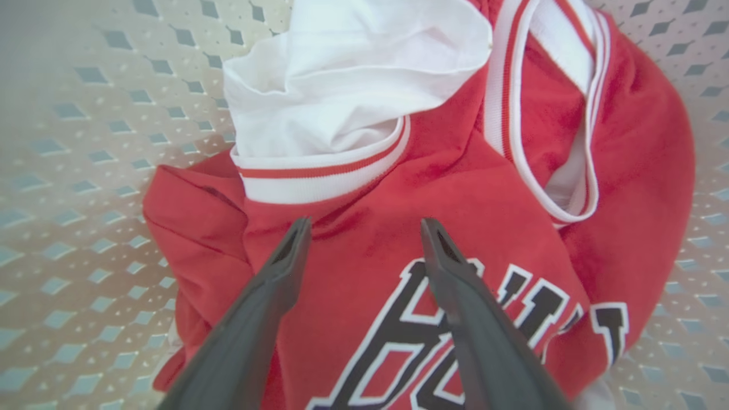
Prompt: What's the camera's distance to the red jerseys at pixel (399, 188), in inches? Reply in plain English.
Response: Approximately 4.4 in.

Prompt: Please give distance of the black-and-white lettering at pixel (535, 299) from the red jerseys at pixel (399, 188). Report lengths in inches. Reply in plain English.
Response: Estimated: 2.5 in.

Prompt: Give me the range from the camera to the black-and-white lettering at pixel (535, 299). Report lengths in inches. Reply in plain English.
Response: The black-and-white lettering at pixel (535, 299) sits about 3.6 in away.

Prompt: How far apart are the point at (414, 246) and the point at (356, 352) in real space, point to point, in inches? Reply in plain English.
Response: Looks like 1.7 in.

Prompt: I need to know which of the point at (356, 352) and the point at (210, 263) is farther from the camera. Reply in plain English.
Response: The point at (210, 263) is further.

